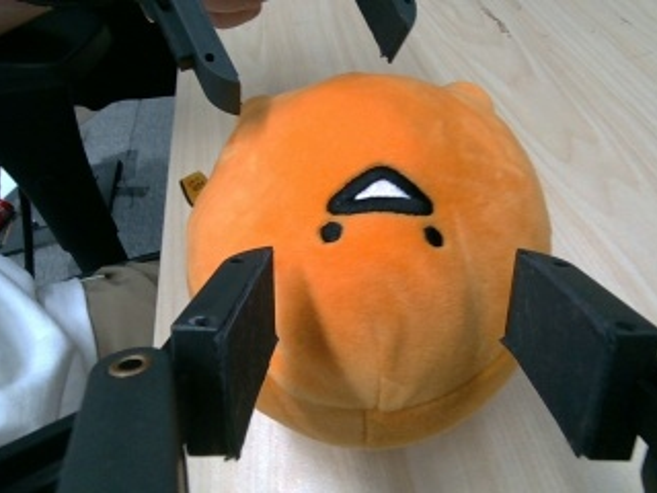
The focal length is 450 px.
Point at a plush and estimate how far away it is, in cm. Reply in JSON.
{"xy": [376, 235], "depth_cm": 11.2}
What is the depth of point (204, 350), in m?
0.066
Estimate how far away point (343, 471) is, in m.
0.170
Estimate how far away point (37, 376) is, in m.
0.268
